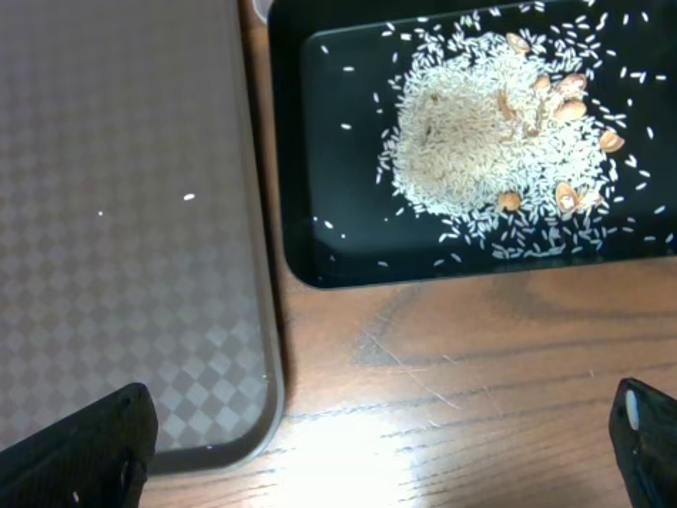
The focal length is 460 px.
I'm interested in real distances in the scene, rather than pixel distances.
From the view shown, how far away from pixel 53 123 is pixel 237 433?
252 mm

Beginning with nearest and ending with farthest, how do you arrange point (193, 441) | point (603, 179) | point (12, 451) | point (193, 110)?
point (12, 451), point (603, 179), point (193, 441), point (193, 110)

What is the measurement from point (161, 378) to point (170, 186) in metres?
0.128

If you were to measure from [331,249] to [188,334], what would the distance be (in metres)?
0.109

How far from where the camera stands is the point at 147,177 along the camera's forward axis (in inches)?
12.83

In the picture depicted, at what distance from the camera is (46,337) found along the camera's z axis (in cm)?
32.6

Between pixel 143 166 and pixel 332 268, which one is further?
pixel 143 166

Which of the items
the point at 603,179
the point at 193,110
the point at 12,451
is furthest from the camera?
the point at 193,110

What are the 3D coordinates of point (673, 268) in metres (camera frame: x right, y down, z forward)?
(0.204, 0.009, 0.265)

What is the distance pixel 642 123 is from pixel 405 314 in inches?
7.47

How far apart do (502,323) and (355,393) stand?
0.332ft

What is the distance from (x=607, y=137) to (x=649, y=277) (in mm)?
90

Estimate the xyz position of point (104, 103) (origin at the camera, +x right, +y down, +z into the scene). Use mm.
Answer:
(-164, -106, 337)

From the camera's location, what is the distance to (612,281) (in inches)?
10.66

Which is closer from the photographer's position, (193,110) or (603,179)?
(603,179)

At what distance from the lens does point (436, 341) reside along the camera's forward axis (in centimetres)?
28.5

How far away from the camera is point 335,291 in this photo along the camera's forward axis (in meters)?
0.298

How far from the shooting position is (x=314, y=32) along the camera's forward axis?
312 millimetres

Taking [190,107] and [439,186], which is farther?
[190,107]

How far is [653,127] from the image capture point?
0.271m

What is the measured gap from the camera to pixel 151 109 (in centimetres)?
33.0

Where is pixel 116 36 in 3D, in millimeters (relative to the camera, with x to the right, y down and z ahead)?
(-158, -155, 341)

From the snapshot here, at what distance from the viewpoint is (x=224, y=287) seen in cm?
30.9
